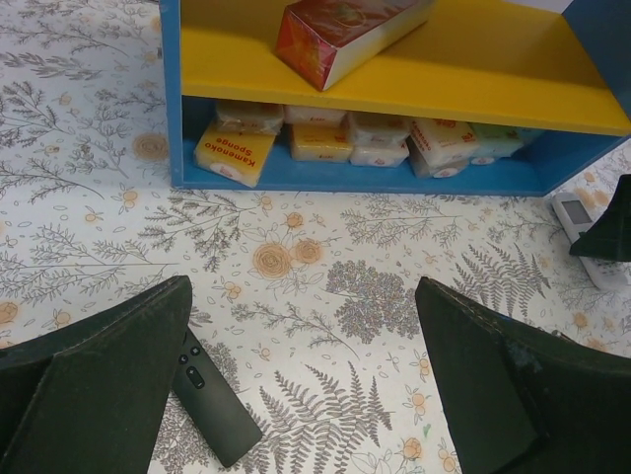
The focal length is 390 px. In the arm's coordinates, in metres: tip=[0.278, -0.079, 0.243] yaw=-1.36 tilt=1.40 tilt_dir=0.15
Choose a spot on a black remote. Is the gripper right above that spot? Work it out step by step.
Black remote: pixel (215, 409)
Where the gripper would land: (231, 382)
Gap right in the image ≈ -0.012 m
Gap up in the image ≈ -0.024 m
Image right, in the arm's axes = (cos(yaw), sin(yaw)) = (cos(-1.36), sin(-1.36)) = (0.209, -0.978)
Image up, in the arm's axes = (-sin(yaw), cos(yaw)) = (0.978, 0.209)
Move = gap right × image right + gap up × image up = -0.012 × (0.209, -0.978) + (-0.024) × (0.978, 0.209) = (-0.026, 0.007) m
New position = tip + move = (0.278, -0.079) + (-0.026, 0.007) = (0.252, -0.072) m
Distance to move = √((-0.026)² + 0.007²) = 0.027 m
Lined up (within 0.02 m)? 0.027 ≥ 0.02, so no
